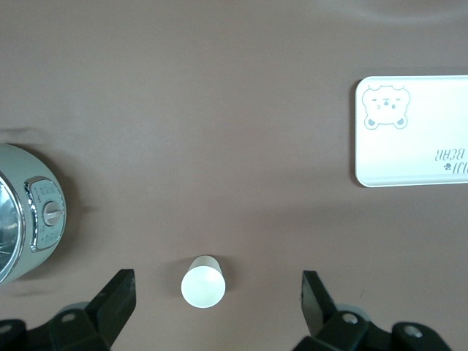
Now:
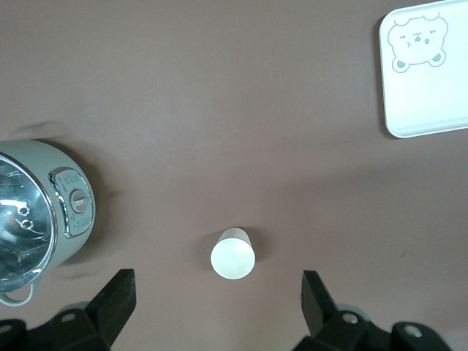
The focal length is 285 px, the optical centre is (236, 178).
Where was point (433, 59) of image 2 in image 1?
[397, 122]
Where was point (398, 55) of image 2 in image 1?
[370, 115]
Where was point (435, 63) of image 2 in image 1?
[399, 126]
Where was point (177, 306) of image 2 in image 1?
[136, 332]
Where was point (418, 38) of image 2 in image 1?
[386, 103]
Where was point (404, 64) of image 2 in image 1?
[373, 123]
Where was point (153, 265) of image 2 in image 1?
hidden
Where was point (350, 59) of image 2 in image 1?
[329, 111]
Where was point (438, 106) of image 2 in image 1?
[399, 162]
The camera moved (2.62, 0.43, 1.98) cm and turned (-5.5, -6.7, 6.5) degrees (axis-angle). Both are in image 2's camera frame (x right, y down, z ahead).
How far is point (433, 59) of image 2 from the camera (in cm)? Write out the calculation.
In image 1: (397, 122)
Lens distortion: small
Without the rotation = (397, 122) rotated by (5.5, 6.7, -6.5) degrees = (440, 65)
Disparity in x = 440 - 433 = 7 px, too small to triangulate
Depth ≈ 50.1 cm
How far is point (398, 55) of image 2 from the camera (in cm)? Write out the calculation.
In image 1: (370, 115)
Lens distortion: small
Without the rotation = (370, 115) rotated by (5.5, 6.7, -6.5) degrees = (407, 62)
Disparity in x = 407 - 398 = 9 px, too small to triangulate
Depth ≈ 50.1 cm
